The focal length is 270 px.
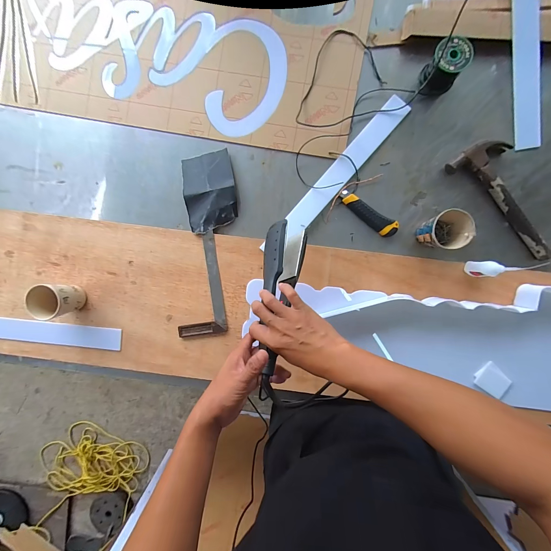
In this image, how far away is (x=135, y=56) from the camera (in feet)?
2.049

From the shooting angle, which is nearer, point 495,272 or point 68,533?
point 495,272

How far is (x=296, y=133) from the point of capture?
1.978 feet

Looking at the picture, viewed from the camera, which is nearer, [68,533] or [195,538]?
[195,538]

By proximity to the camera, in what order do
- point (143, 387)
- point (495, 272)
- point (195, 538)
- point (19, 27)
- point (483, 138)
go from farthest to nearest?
point (143, 387), point (19, 27), point (483, 138), point (495, 272), point (195, 538)

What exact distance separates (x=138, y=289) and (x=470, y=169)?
0.791 meters

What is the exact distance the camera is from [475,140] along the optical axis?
58.1 centimetres

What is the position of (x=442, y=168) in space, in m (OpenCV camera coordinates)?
(0.372, -0.237, 0.586)

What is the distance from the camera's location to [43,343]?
0.644 m

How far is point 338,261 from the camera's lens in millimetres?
597

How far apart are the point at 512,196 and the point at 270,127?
559mm

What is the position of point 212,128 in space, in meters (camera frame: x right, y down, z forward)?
(-0.145, -0.342, 0.615)

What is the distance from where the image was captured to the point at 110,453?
1.424 m

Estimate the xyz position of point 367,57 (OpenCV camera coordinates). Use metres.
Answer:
(0.207, -0.488, 0.590)

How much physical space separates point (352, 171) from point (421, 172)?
154 mm

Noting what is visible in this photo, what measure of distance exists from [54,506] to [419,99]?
236.8cm

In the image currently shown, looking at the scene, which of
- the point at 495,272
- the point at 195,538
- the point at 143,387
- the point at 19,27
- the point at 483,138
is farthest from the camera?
the point at 143,387

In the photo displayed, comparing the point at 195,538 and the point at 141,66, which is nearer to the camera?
the point at 195,538

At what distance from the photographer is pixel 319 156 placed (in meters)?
0.600

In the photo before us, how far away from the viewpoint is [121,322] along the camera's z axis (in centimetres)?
62.5

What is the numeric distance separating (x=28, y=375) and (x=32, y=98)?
57.19 inches

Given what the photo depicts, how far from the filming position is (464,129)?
588 millimetres

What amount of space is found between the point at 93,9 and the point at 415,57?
752 mm
